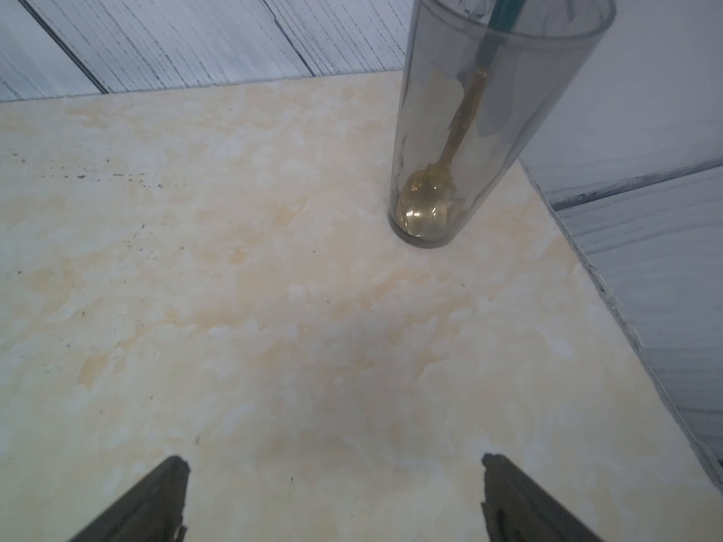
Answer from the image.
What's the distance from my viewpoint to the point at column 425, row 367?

196 millimetres

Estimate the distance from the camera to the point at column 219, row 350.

187 millimetres

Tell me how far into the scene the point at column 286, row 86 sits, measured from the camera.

326 millimetres

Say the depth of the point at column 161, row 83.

313 millimetres

